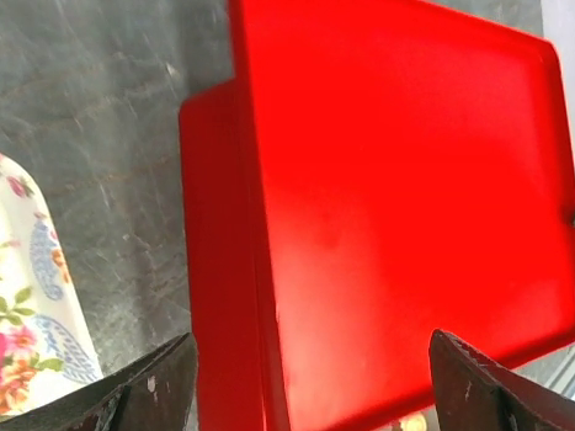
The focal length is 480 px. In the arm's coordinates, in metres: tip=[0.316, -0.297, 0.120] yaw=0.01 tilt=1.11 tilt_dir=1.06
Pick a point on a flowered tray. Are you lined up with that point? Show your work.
Flowered tray: pixel (5, 347)
Where the gripper would land if lowered straight down: (147, 326)
Gap right in the image ≈ -0.059 m
Gap up in the image ≈ -0.005 m
Image right, in the arm's axes = (cos(yaw), sin(yaw)) = (cos(0.01), sin(0.01)) = (1.000, 0.010)
Image up, in the arm's axes = (-sin(yaw), cos(yaw)) = (-0.010, 1.000)
Move = gap right * image right + gap up * image up = -0.059 * (1.000, 0.010) + (-0.005) * (-0.010, 1.000) = (-0.059, -0.006) m
Target = tip + move = (0.316, -0.297) + (-0.059, -0.006) = (0.257, -0.303) m
Length of the move = sqrt((-0.059)^2 + (-0.006)^2) = 0.059 m
Lined up (within 0.02 m)? 0.059 >= 0.02, so no
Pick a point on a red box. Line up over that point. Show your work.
Red box: pixel (377, 173)
Where the gripper would land if lowered straight down: (147, 326)
Gap right in the image ≈ 0.080 m
Gap up in the image ≈ 0.073 m
Image right, in the arm's axes = (cos(yaw), sin(yaw)) = (cos(0.01), sin(0.01)) = (1.000, 0.010)
Image up, in the arm's axes = (-sin(yaw), cos(yaw)) = (-0.010, 1.000)
Move = gap right * image right + gap up * image up = 0.080 * (1.000, 0.010) + 0.073 * (-0.010, 1.000) = (0.079, 0.074) m
Target = tip + move = (0.316, -0.297) + (0.079, 0.074) = (0.395, -0.223) m
Length of the move = sqrt(0.079^2 + 0.074^2) = 0.108 m
Already lined up (within 0.02 m)? 0.108 >= 0.02, so no
